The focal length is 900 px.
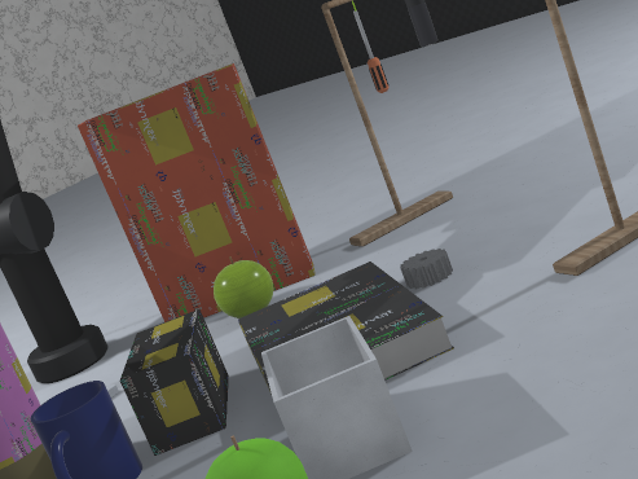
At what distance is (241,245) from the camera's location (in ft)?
3.75

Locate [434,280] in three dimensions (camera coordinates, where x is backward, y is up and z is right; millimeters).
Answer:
(-967, -44, 123)

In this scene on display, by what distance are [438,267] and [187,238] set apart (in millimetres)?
340

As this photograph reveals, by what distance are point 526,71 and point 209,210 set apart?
3.778 feet

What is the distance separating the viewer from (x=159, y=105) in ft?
3.59

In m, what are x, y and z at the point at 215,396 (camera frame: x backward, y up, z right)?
(-0.822, -0.142, -0.094)

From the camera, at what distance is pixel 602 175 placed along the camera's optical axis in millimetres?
867

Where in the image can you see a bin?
(335,408)

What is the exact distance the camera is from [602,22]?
7.647 ft

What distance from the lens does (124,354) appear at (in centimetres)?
114.3

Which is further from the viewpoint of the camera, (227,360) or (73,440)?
(227,360)

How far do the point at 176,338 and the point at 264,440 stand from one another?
25.5cm

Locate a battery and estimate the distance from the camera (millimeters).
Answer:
(419,14), 1004 millimeters

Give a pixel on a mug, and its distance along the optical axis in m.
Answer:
(87, 443), 0.758 m

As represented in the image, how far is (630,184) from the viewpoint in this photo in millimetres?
1036

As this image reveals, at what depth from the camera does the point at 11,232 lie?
1.08m

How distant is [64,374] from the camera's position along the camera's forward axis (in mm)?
1131

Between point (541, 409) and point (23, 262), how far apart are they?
2.326 ft
